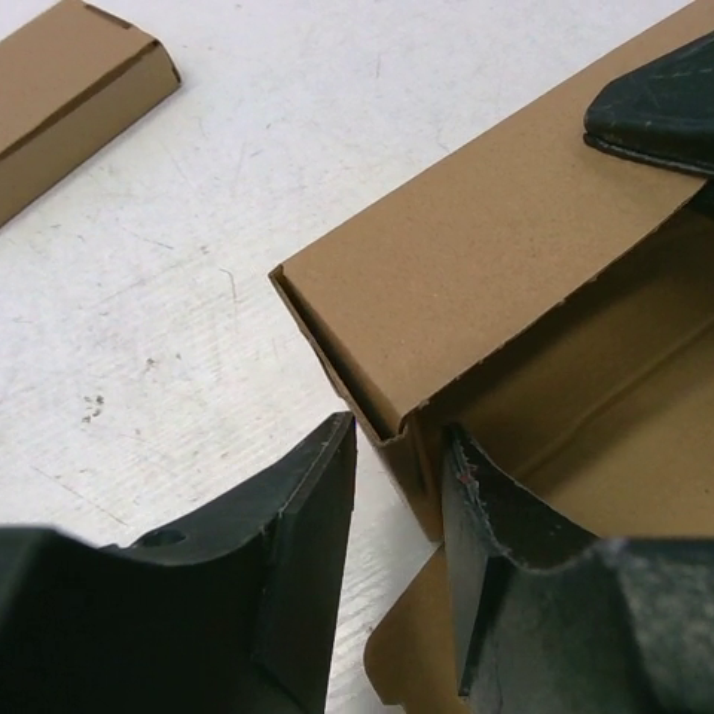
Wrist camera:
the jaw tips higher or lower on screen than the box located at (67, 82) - Lower
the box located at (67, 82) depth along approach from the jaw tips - 7.9 in
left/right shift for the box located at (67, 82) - Left 6.6 in
